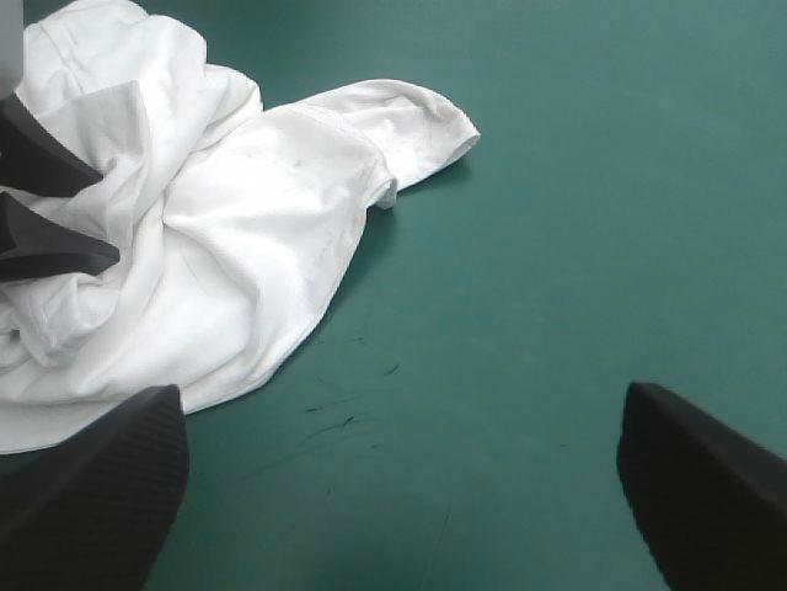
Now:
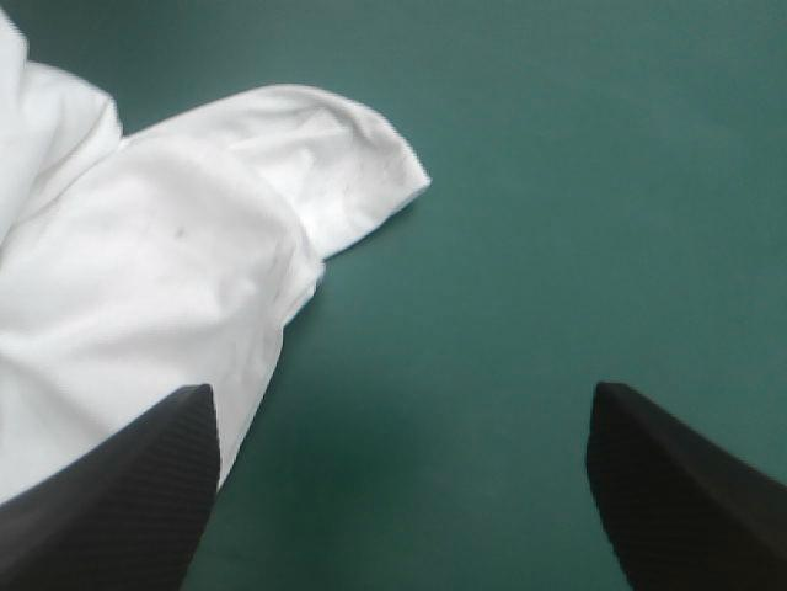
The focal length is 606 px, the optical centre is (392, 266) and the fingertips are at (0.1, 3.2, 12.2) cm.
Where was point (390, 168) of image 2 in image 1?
[450, 130]
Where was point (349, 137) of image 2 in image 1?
[421, 113]
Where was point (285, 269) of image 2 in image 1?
[370, 175]
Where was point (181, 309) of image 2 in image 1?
[295, 206]
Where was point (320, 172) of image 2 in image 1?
[399, 137]
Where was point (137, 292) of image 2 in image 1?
[266, 197]
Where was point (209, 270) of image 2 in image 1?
[316, 184]
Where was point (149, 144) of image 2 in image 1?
[281, 111]
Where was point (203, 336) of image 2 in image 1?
[309, 224]
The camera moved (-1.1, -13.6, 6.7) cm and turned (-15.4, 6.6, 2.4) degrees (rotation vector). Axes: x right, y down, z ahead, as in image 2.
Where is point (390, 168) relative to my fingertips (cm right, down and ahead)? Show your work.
In image 1: (450, 130)
Lens distortion: small
Corrected for the turn = (450, 130) rotated by (15.4, -6.6, -2.4) degrees = (372, -57)
Parallax in y = -57 - 168 = -225 px
Pixels from centre = -57 - 266 = -323 px
Depth = (focal length * move down - pixels from centre * move ahead) / parallax = (606 * (-13.6) - (-323) * 6.7) / (-225) = (-8241.6 - (-2164.1)) / (-225) = -6077.5 / (-225) = 27.0 cm
Right of the camera = (x - centre x) * depth / focal length = (390 - 392) * 27.0 / 606 = -0.1 cm
Down from the camera = (y - centre y) * depth / focal length = (168 - 266) * 27.0 / 606 = -4.4 cm
Offset = (right, down, depth) - fingertips = (-0.1, -4.4, 27.0) - (0.1, 3.2, 12.2) = (-0.2, -7.6, 14.8) cm
Between the fingers? no
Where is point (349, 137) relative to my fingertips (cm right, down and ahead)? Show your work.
In image 1: (421, 113)
Lens distortion: small
Corrected for the turn = (421, 113) rotated by (15.4, -6.6, -2.4) degrees = (339, -78)
Parallax in y = -78 - 137 = -215 px
Pixels from centre = -78 - 266 = -344 px
Depth = (focal length * move down - pixels from centre * move ahead) / parallax = (606 * (-13.6) - (-344) * 6.7) / (-215) = (-8241.6 - (-2304.8)) / (-215) = -5936.8 / (-215) = 27.6 cm
Right of the camera = (x - centre x) * depth / focal length = (349 - 392) * 27.6 / 606 = -2.0 cm
Down from the camera = (y - centre y) * depth / focal length = (137 - 266) * 27.6 / 606 = -5.9 cm
Offset = (right, down, depth) - fingertips = (-2.0, -5.9, 27.6) - (0.1, 3.2, 12.2) = (-2.1, -9.1, 15.4) cm
Between the fingers? no
